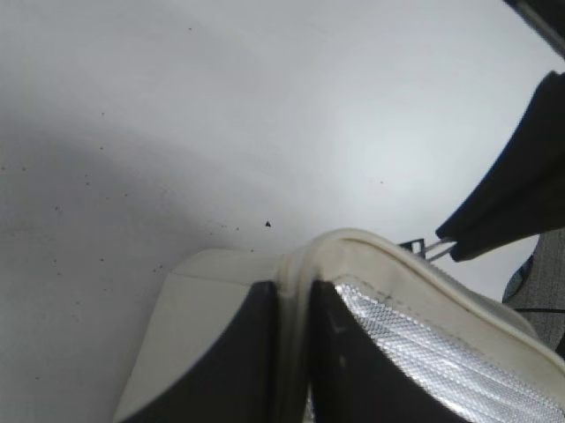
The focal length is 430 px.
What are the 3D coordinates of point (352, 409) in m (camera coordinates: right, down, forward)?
(0.010, 0.031, 0.065)

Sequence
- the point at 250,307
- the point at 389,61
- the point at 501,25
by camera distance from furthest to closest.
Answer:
the point at 501,25
the point at 389,61
the point at 250,307

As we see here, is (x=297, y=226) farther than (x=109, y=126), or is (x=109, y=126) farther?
(x=297, y=226)

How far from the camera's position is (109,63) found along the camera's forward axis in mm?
250

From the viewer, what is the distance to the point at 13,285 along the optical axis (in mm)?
217

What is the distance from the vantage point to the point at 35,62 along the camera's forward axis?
235mm

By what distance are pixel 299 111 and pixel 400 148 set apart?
85 millimetres

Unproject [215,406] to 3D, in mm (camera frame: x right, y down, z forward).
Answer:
(-10, 31, 65)

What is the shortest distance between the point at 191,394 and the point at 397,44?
0.324 m

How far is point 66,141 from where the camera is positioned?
0.772ft

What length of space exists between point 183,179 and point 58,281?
8.4 centimetres

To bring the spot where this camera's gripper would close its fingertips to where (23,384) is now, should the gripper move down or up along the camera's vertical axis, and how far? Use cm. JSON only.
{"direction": "down", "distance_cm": 5.6}

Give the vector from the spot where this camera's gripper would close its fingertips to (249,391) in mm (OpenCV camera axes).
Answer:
(-8, -3, -48)

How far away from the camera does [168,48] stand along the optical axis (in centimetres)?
26.4

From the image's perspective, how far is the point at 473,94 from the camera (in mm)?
362

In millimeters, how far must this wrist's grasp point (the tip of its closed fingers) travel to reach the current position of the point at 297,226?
163

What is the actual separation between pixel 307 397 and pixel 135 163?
0.181 metres

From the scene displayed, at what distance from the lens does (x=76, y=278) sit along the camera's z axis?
0.749 feet

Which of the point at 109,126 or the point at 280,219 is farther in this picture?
the point at 280,219

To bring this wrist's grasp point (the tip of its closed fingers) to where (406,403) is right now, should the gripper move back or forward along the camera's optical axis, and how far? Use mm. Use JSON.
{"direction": "back", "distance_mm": 54}

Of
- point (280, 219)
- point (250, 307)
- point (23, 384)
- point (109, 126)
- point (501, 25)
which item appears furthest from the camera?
point (501, 25)

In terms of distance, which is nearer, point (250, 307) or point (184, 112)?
point (250, 307)

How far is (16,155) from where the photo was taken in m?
0.225

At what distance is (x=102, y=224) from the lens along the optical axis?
23.7cm

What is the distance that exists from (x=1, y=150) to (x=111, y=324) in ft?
0.347

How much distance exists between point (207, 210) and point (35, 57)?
123 mm

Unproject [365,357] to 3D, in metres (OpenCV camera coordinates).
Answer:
(0.015, 0.030, 0.081)
